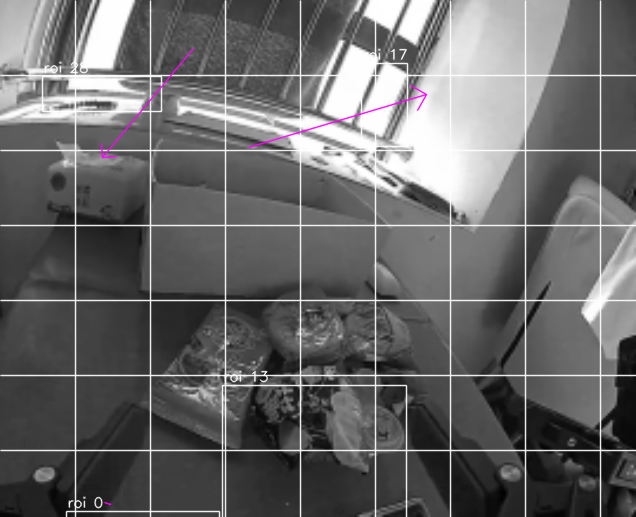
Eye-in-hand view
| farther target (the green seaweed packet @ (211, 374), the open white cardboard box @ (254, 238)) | the open white cardboard box |
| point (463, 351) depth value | 112 cm |
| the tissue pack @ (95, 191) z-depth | 35 cm |
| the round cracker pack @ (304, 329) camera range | 29 cm |
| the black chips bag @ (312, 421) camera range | 19 cm |
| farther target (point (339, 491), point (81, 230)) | point (81, 230) |
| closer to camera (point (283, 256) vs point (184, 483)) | point (184, 483) |
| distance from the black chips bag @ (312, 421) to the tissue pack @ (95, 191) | 39 cm |
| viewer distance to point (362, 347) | 29 cm |
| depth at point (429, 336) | 46 cm |
